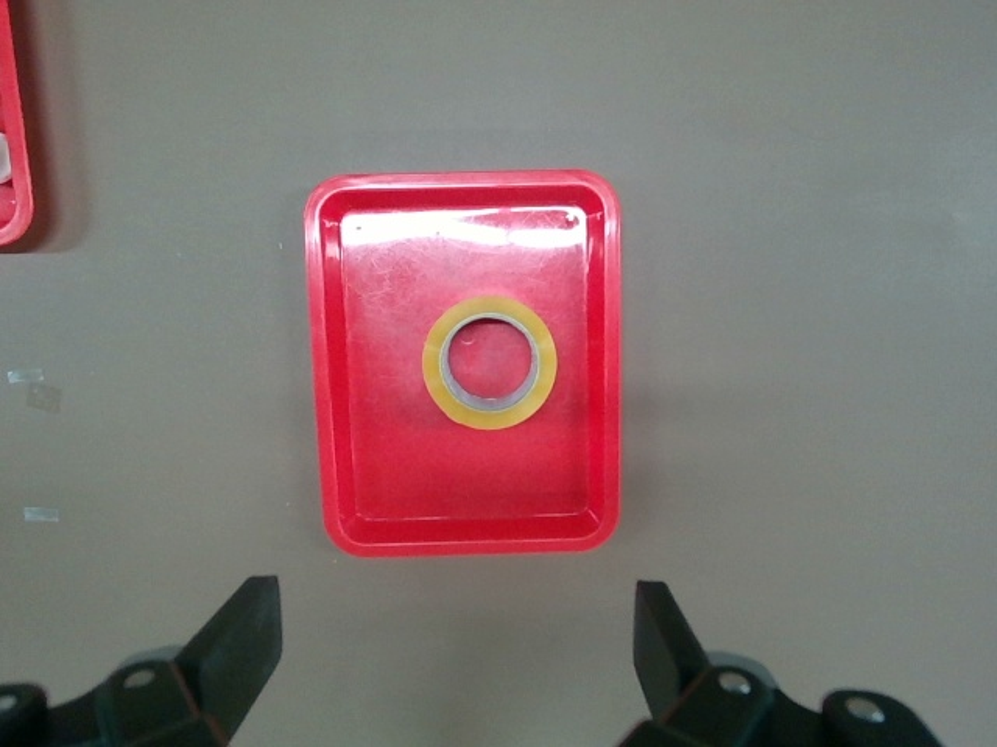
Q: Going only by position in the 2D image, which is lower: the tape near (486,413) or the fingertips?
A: The fingertips.
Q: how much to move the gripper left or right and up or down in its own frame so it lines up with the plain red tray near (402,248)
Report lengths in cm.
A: Left: 7.4 centimetres, up: 12.9 centimetres.
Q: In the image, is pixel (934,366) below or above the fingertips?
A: Above.
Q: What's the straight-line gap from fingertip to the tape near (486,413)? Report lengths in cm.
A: Around 34.2 centimetres.
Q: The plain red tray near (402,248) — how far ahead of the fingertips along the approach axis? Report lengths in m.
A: Around 0.388 metres.
